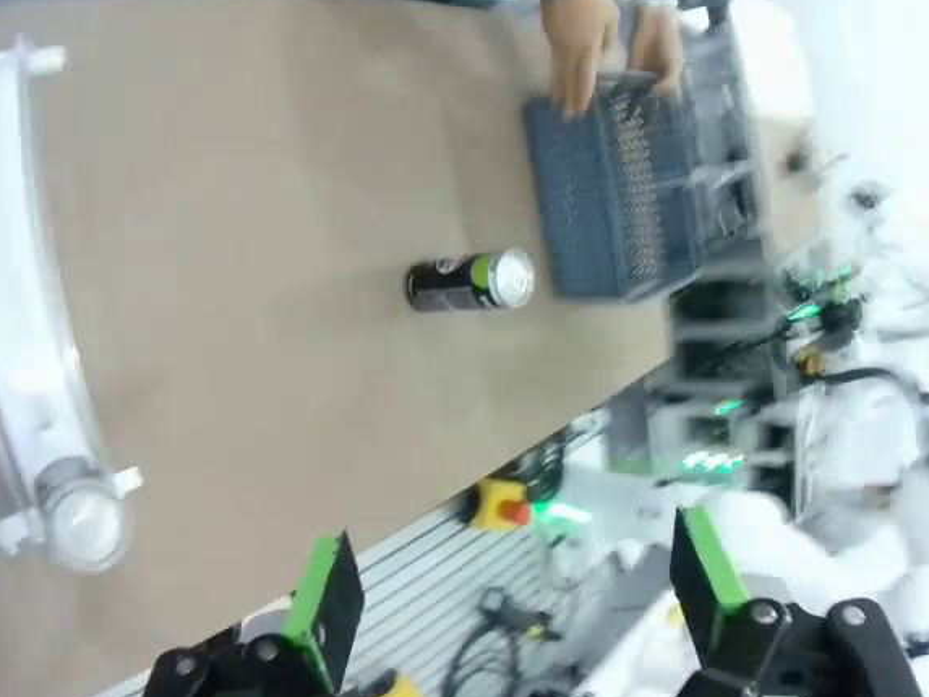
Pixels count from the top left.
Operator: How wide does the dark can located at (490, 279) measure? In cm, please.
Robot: 5.2 centimetres wide.
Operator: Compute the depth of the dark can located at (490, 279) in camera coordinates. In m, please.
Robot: 0.536 metres.
